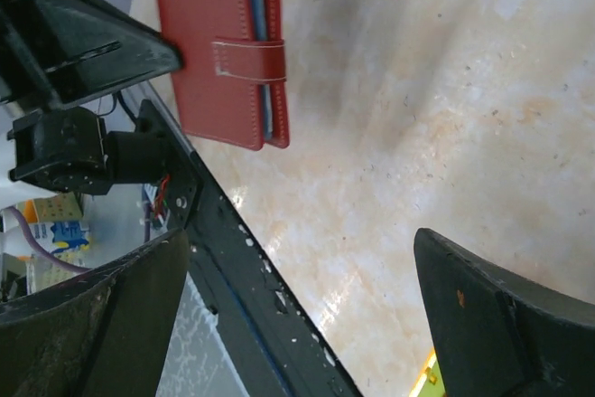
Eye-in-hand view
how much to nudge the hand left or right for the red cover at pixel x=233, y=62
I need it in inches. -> Left 1.5 in
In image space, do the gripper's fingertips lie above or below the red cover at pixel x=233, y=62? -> Below
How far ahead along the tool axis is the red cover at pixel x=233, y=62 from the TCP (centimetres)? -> 10.1 cm
